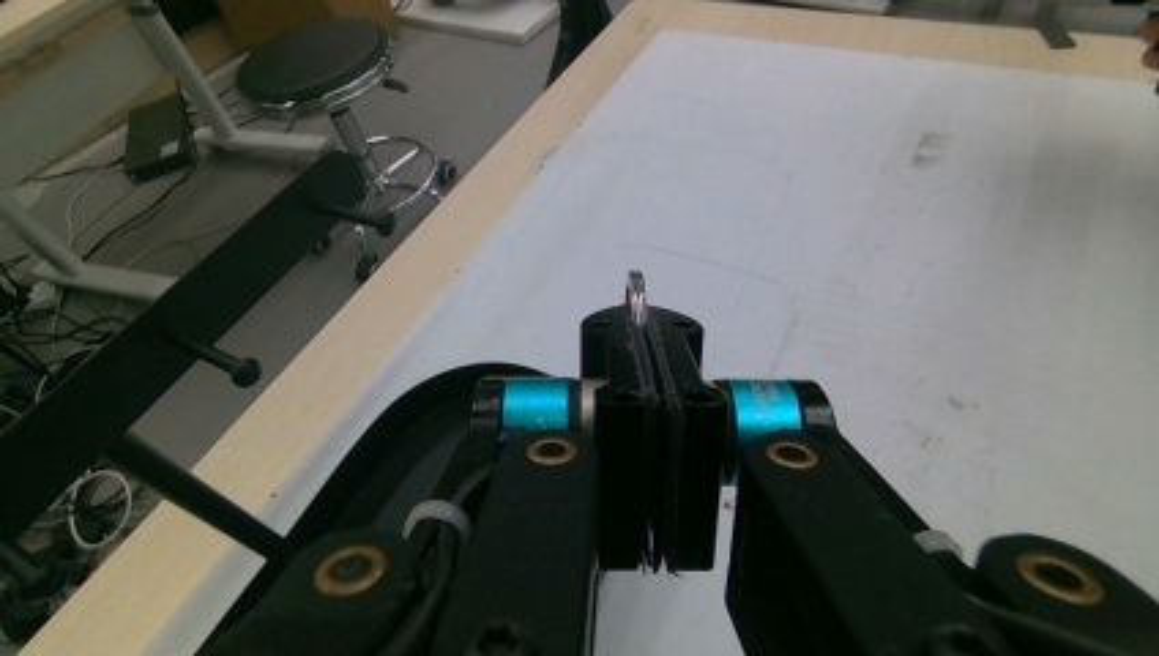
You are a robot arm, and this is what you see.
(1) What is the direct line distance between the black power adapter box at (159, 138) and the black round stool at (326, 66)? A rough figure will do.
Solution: 112 centimetres
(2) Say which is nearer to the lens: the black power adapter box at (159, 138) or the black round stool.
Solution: the black round stool
